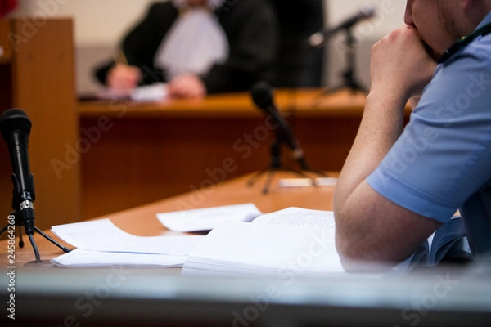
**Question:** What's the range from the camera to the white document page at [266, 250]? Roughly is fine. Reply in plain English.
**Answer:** 1.5m from the camera.

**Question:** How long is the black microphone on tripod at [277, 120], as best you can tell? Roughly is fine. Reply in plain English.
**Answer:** Looks like 0.2m.

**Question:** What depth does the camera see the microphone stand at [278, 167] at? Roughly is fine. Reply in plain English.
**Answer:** 2.3m from the camera.

